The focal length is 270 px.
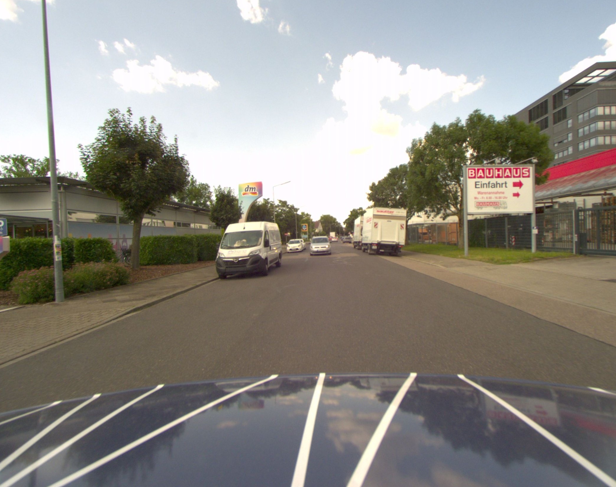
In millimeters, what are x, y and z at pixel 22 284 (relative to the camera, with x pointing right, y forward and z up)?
(-7445, 7532, -1072)

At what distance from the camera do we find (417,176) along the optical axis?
2054cm

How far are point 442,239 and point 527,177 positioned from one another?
1704 cm

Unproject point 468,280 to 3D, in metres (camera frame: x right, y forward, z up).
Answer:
(6.02, 9.76, -1.38)

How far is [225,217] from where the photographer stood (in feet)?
80.9

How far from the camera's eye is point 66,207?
16.1 meters

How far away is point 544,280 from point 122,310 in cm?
1289

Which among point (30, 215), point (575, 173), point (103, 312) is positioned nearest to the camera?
point (103, 312)

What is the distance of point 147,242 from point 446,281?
1618 centimetres

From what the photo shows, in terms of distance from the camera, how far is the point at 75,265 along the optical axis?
10093mm

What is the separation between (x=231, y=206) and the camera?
25.3 metres

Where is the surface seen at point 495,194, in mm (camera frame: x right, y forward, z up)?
(11306, 15488, 2936)

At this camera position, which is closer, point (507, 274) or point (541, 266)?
point (507, 274)

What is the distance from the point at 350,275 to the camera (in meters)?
11.4

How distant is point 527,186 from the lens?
15377 millimetres

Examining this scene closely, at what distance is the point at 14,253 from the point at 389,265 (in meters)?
14.6

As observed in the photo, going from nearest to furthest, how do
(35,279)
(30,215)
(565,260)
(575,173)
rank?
(35,279)
(565,260)
(30,215)
(575,173)

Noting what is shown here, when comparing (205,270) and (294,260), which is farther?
(294,260)

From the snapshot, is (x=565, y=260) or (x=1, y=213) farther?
(x=1, y=213)

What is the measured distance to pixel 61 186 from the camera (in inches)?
613

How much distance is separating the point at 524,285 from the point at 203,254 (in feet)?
58.7

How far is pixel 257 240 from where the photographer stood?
13.0 metres

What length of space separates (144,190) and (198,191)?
44.5 m
